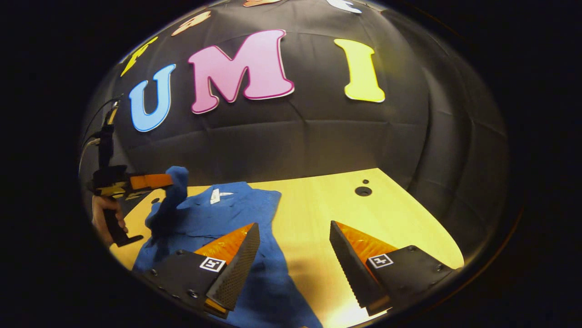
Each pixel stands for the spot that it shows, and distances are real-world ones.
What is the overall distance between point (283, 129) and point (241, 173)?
0.242 m

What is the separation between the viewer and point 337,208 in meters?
0.332

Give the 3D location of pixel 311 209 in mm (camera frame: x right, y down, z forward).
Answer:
(49, 118, 348)

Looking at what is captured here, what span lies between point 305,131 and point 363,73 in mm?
308

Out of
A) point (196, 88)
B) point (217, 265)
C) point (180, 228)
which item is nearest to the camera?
point (217, 265)

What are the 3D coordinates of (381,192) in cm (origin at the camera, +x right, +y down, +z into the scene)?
(25.9, 8.0, 35.7)

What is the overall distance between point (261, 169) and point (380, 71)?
0.597 m

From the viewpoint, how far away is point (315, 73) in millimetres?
343

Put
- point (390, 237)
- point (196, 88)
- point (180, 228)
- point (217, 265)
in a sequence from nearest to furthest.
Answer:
1. point (217, 265)
2. point (390, 237)
3. point (180, 228)
4. point (196, 88)

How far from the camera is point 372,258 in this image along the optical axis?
0.063m

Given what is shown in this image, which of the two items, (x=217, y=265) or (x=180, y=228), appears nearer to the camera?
(x=217, y=265)

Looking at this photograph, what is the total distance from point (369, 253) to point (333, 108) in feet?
1.406

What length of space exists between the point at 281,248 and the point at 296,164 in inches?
12.69

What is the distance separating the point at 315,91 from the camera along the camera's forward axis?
0.373 m

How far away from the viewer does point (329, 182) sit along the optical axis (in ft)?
1.498

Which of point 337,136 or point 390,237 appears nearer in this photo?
point 390,237

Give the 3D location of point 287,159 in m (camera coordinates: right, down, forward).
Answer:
(-0.016, -0.032, 0.488)

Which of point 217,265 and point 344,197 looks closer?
point 217,265

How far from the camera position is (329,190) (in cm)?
41.5

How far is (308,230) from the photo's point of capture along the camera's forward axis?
0.280 meters

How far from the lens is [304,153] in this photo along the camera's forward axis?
1.567ft

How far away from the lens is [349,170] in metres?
0.508

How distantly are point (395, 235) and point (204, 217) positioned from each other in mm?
476
